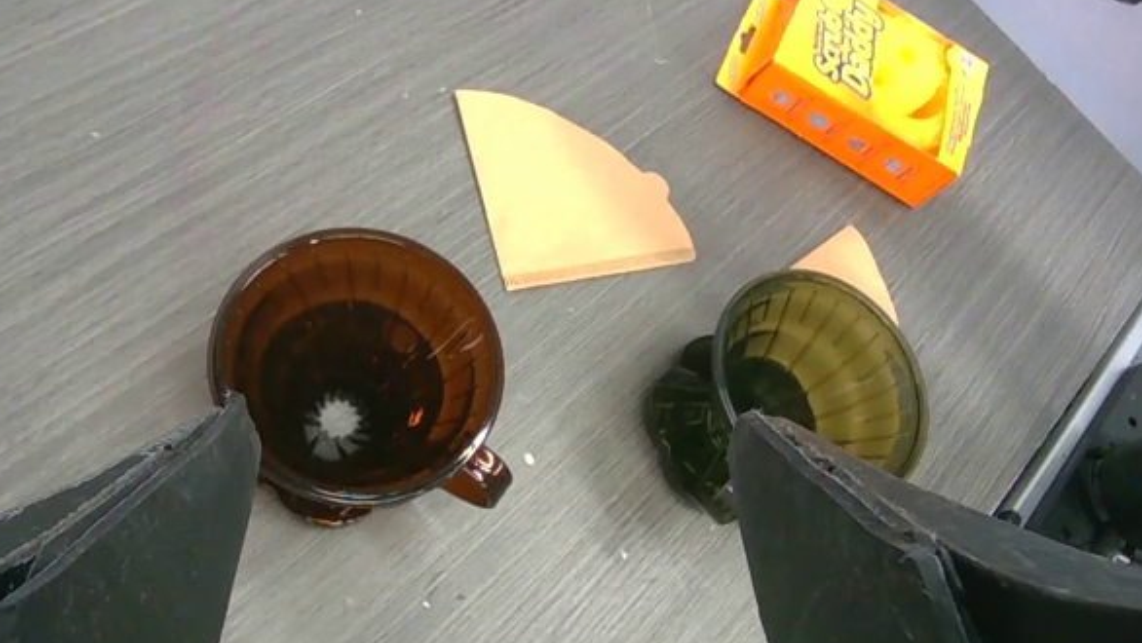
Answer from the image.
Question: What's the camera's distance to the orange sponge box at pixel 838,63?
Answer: 49.8 centimeters.

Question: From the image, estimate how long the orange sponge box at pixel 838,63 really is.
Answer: 16.4 centimeters.

